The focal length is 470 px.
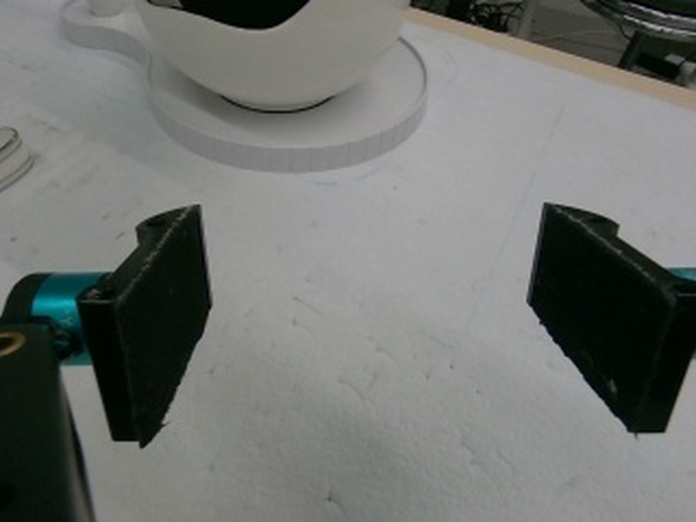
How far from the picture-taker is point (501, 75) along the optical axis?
1.048ft

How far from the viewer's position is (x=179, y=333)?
91 millimetres

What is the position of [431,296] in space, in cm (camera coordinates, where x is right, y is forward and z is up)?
(3.4, 19.3, -1.5)

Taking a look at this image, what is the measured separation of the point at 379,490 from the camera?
14.4 centimetres

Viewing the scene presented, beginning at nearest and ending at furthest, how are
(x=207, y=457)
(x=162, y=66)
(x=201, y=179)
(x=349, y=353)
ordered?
(x=207, y=457), (x=349, y=353), (x=201, y=179), (x=162, y=66)

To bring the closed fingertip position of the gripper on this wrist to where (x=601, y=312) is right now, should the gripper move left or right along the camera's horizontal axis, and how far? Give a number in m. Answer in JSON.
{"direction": "right", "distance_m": 0.042}

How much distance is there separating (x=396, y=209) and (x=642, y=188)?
0.13m

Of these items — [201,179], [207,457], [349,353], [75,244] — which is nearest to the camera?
[207,457]

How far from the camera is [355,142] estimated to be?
239 mm

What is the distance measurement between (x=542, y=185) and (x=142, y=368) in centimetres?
22.3

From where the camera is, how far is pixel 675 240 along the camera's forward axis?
227mm

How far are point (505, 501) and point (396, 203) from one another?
0.13 metres

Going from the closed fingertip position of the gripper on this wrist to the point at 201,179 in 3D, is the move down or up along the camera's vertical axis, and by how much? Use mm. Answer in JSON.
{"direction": "up", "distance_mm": 46}

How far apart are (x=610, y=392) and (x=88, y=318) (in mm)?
89

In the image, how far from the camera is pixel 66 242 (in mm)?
196

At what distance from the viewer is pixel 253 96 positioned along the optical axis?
0.23 meters

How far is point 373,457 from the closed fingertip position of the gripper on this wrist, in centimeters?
6.8

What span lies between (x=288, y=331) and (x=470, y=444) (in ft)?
0.24

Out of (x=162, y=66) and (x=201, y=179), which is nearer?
(x=201, y=179)

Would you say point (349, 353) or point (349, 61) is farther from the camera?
point (349, 61)

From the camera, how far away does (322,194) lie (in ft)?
0.75

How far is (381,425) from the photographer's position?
15.7 centimetres

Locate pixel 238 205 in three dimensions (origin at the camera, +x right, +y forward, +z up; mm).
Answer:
(-51, 219, 26)

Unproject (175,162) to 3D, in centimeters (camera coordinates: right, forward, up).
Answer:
(-8.7, 23.5, 5.0)

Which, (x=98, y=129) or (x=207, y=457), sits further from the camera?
(x=98, y=129)

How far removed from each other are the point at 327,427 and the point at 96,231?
131mm

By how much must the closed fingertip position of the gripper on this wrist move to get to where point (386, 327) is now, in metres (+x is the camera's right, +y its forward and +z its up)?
(0.009, 0.069, -0.019)
